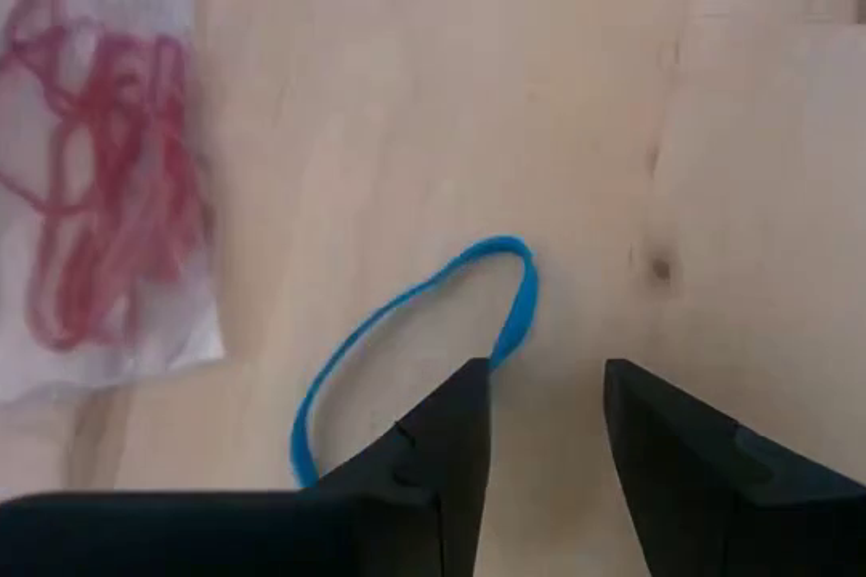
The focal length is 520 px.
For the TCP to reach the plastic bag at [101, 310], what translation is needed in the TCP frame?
Left: 12.3 centimetres; up: 0.2 centimetres; forward: 3.7 centimetres.
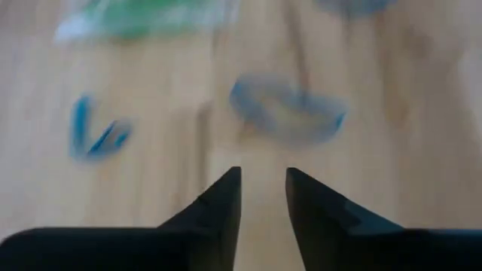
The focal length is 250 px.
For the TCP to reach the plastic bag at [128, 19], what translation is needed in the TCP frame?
Left: 10.9 centimetres; up: 8.0 centimetres; forward: 13.4 centimetres.
